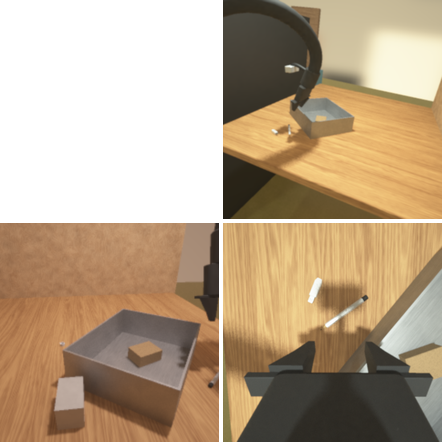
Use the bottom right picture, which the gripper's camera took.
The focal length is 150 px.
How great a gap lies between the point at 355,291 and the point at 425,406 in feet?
0.874

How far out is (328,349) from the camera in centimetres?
28.1

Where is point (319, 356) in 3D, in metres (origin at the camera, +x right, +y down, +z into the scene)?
(-0.025, 0.047, 0.284)

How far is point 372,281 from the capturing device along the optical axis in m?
0.261

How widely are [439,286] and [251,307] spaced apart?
34.8 centimetres

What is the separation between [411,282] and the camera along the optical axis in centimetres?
25.6

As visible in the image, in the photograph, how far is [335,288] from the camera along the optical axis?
10.52 inches

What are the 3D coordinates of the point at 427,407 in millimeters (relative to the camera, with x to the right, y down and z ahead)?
(191, 151, 279)

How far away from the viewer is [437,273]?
0.582 feet

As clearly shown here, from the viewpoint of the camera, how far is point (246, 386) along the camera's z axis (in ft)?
0.981

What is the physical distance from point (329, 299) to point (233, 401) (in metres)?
0.276

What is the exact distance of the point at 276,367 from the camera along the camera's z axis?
104 millimetres

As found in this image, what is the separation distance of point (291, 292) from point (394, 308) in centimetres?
18.7

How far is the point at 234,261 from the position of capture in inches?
10.74

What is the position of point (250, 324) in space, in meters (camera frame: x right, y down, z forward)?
(-0.152, -0.015, 0.284)

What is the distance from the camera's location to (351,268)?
261 mm
